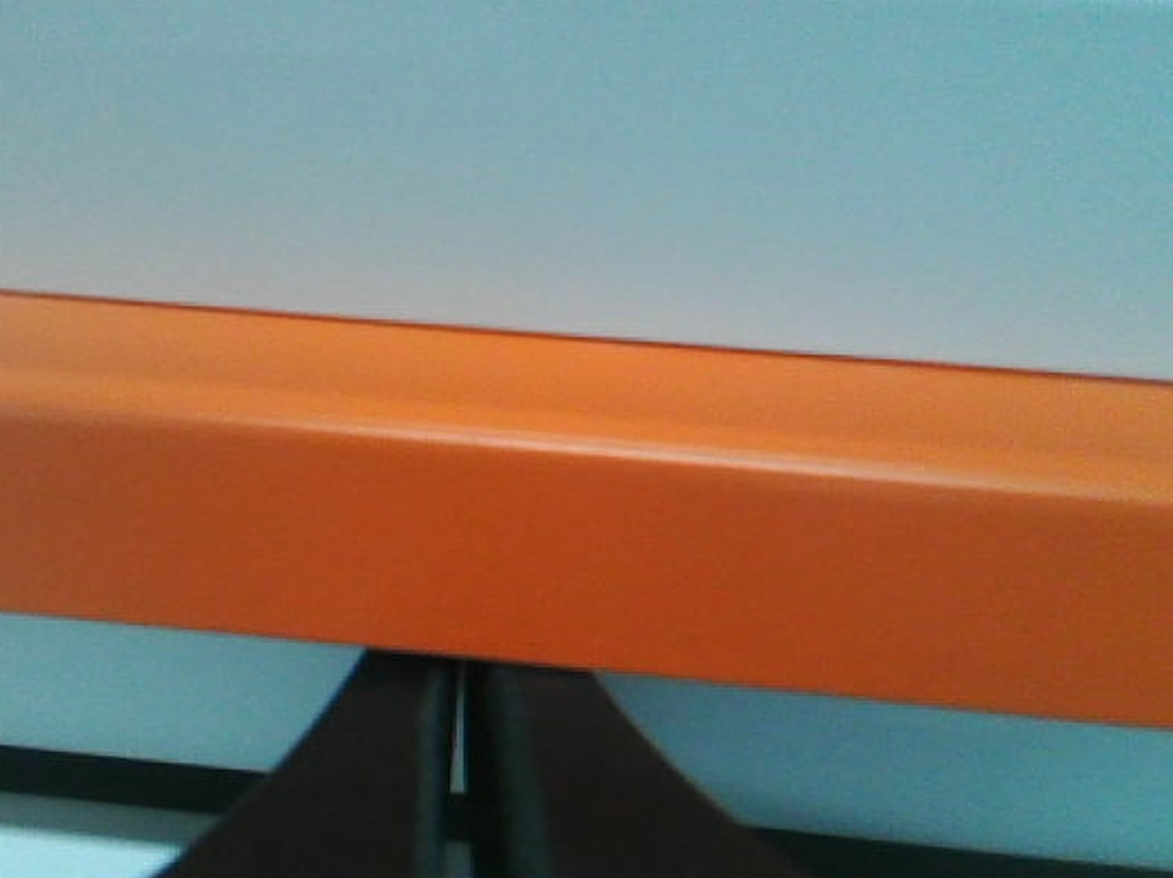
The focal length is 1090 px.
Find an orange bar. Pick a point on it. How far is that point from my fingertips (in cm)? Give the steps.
Where the fingertips would meet: pixel (469, 655), depth: about 12.0 cm
Orange bar: pixel (899, 533), depth: about 8.7 cm
Ahead = object depth - fingertip depth = 8.7 - 12.0 = -3.3 cm
Right of the fingertips: about 3.4 cm
Down from the fingertips: about -1.8 cm
Total distance = sqrt(ahead^2 + right^2 + down^2) = sqrt((-3.3)^2 + 3.4^2 + (-1.8)^2) = 5.1 cm
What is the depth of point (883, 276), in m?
0.10
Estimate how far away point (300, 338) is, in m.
0.10
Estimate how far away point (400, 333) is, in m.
0.10
